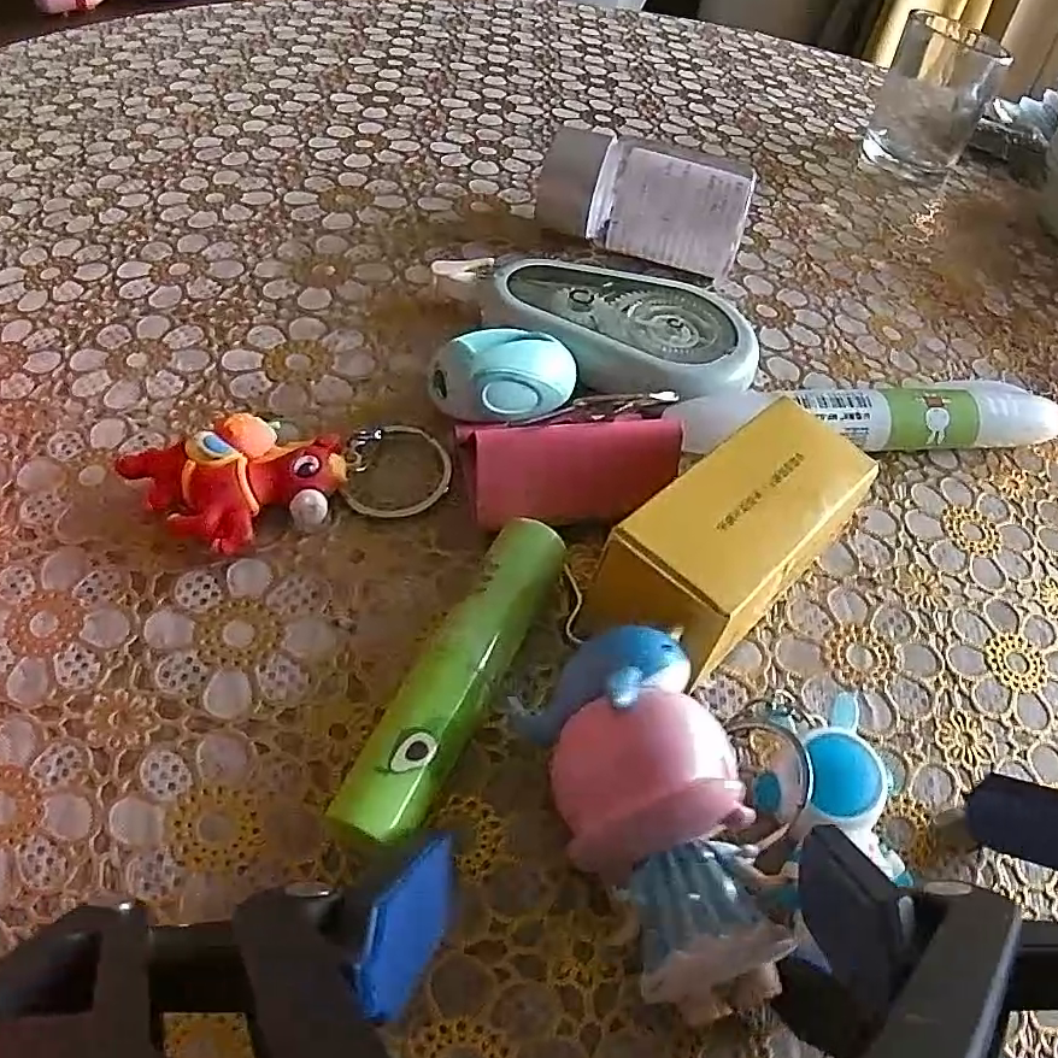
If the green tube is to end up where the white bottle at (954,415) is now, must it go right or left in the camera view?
right
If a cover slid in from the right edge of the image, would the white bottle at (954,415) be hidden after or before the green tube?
before
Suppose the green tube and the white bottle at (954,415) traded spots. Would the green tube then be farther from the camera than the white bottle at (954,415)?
yes
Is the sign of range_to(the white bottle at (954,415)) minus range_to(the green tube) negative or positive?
positive
